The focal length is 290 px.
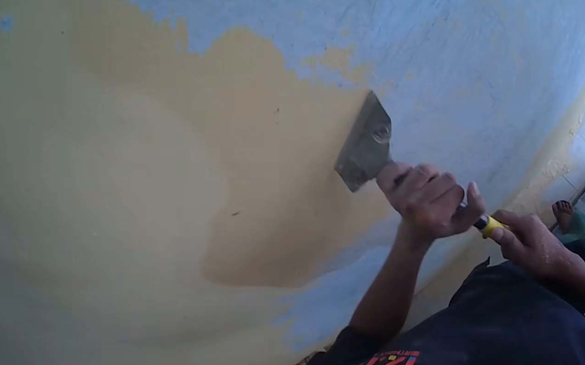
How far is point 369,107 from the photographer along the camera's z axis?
0.27 m

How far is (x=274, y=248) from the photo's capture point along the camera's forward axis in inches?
15.70

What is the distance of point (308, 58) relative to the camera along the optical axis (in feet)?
0.67

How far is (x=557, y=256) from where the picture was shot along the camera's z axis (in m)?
0.23

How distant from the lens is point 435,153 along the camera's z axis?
0.40 meters

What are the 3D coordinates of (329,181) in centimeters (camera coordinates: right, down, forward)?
(4.3, -0.2, 33.1)

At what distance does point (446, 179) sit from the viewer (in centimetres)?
25.5

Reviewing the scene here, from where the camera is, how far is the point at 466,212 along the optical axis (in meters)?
0.25

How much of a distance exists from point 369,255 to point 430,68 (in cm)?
44.7

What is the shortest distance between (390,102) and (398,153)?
9.9 centimetres

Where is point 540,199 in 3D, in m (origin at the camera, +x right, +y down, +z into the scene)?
(1.694, 0.127, 1.405)

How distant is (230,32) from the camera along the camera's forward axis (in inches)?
6.47

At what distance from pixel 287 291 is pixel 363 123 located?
1.423ft

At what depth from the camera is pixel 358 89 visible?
0.25m

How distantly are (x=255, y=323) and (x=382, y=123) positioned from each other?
61.9 cm

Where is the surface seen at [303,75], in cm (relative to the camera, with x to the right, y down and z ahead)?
(0.7, -8.5, 21.5)
